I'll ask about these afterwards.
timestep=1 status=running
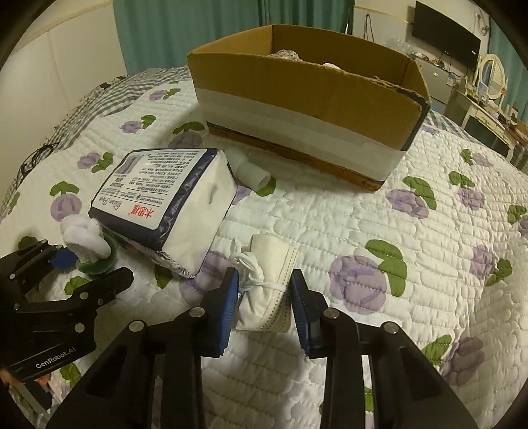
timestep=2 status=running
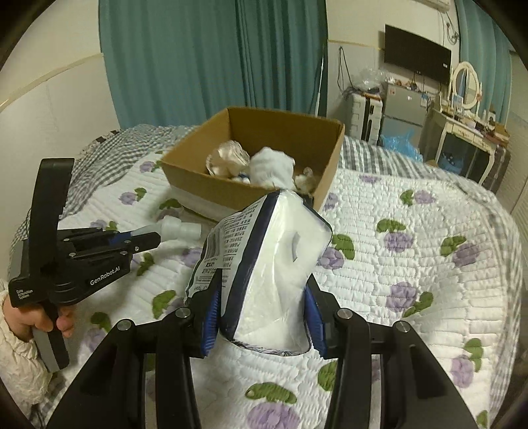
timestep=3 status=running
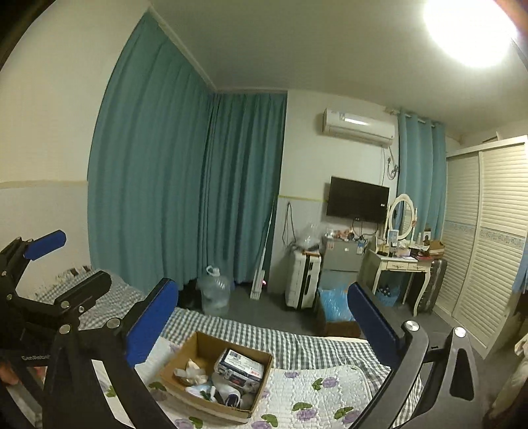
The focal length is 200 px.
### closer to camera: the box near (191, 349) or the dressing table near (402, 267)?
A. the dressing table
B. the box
B.

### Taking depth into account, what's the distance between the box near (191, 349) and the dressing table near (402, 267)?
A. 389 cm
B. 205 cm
B.

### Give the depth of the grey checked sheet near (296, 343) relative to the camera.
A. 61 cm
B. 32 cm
A.

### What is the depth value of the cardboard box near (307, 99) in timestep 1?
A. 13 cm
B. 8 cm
A.

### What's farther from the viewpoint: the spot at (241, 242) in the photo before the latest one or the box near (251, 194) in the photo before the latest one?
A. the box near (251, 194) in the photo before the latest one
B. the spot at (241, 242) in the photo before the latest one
A.

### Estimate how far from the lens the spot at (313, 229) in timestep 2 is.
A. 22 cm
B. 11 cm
B.

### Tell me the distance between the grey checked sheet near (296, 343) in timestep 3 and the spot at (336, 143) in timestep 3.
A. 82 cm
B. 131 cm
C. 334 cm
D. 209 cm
D.

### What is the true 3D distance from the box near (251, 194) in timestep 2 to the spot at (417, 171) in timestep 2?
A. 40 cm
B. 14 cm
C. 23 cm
A.

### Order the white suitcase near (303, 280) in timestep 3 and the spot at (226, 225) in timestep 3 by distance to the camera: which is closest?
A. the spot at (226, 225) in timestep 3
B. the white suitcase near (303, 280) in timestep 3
B.

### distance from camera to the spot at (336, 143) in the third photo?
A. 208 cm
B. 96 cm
A.

